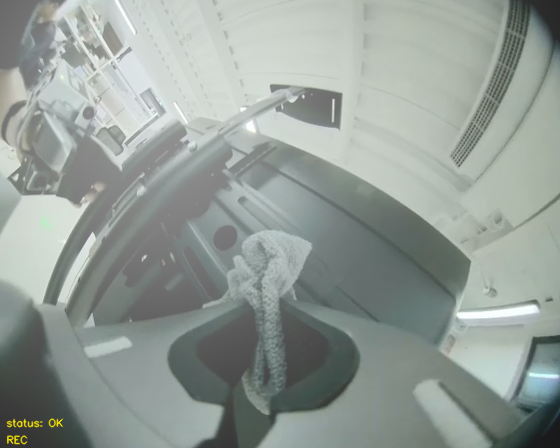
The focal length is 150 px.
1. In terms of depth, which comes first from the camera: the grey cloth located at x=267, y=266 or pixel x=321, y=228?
The grey cloth located at x=267, y=266.
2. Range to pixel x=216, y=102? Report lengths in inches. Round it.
99 inches.
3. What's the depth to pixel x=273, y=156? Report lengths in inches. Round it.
14 inches.
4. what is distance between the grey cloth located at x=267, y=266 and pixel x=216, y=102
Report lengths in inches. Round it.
150 inches.
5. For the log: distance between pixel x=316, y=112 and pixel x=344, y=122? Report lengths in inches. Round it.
46 inches.
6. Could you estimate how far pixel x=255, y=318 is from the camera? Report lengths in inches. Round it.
3 inches.
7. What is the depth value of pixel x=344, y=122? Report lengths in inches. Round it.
48 inches.
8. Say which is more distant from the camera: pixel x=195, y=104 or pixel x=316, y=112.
Pixel x=195, y=104.
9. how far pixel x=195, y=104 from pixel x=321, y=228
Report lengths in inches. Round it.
187 inches.
